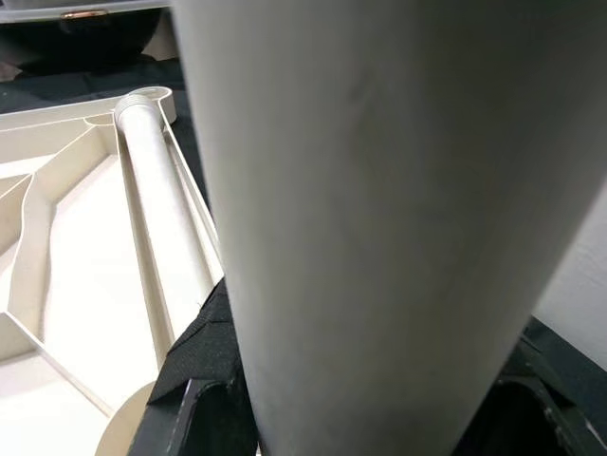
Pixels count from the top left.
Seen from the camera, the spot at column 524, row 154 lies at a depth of 46 millimetres.
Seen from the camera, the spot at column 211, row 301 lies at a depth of 78 millimetres.
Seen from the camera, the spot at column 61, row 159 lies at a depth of 320 millimetres.
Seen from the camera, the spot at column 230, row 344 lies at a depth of 65 millimetres.
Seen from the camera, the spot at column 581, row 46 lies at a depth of 42 millimetres.
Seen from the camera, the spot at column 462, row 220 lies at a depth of 49 millimetres.
